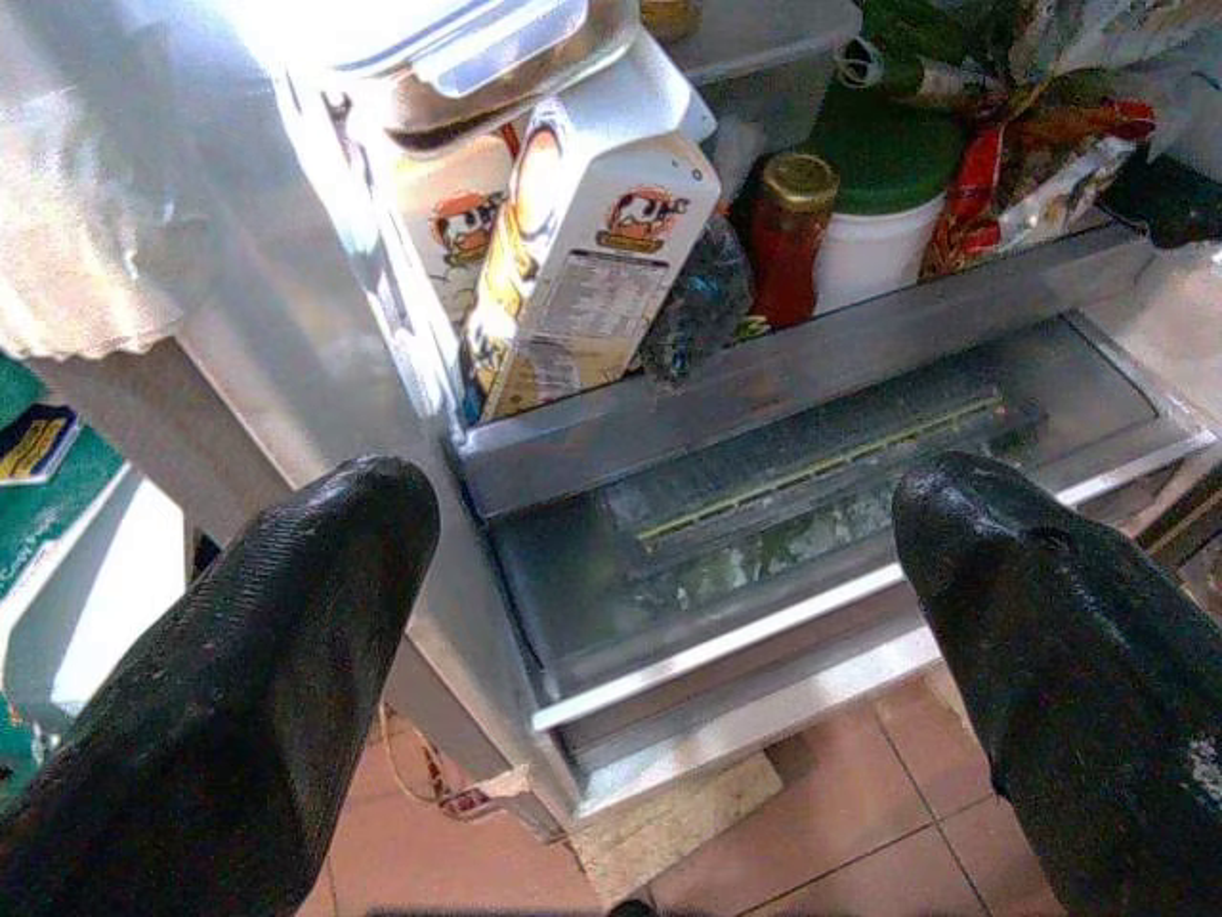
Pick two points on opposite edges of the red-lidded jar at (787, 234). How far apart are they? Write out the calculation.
Actual size ≈ 9.6 cm
Opposite edges: (770, 329), (803, 154)
Size in pixels = √((803 - 770)² + (329 - 154)²) = 178 px
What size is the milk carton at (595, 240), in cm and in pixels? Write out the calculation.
Actual size ≈ 17.5 cm
Opposite edges: (539, 404), (661, 50)
Size in pixels = √((661 - 539)² + (404 - 50)²) = 374 px
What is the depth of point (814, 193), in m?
0.369
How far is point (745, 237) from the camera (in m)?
0.405
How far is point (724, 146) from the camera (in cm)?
36.8
